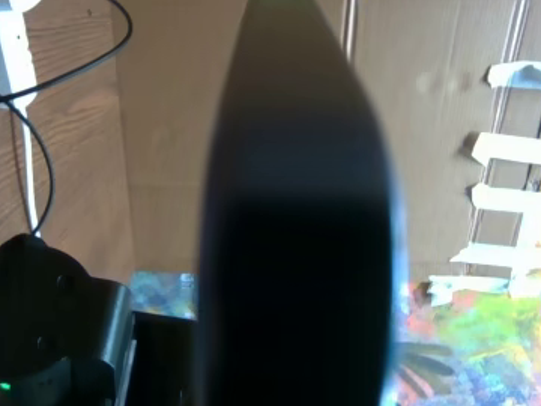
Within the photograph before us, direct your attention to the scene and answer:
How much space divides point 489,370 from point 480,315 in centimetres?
18.2

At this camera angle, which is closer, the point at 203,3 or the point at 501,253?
the point at 203,3

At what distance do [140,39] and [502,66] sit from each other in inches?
27.01

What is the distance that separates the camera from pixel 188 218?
106.7 centimetres

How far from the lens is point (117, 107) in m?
0.939

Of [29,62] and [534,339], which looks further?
[534,339]

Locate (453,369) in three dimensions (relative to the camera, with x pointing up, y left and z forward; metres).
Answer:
(-0.418, -0.458, 1.248)

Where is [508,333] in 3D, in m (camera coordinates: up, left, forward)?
(-0.314, -0.574, 1.202)

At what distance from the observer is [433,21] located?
901 mm

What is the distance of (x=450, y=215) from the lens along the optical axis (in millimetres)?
1067

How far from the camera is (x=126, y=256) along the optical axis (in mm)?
1025

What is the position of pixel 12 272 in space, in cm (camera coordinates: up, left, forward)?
(-3.0, 11.0, 20.3)

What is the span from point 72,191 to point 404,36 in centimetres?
64.8

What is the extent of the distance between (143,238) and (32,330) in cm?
91.3

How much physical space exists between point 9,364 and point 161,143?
842mm

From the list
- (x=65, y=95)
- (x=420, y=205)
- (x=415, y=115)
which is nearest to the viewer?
(x=65, y=95)

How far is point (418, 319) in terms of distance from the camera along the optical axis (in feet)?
3.888

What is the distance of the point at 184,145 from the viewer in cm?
99.7

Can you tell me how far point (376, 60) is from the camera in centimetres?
93.0

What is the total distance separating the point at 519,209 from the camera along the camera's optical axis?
1.062 m

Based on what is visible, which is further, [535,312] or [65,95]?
[535,312]

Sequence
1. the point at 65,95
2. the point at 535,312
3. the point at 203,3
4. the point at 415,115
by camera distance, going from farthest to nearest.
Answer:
1. the point at 535,312
2. the point at 415,115
3. the point at 203,3
4. the point at 65,95

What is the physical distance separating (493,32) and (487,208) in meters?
0.362
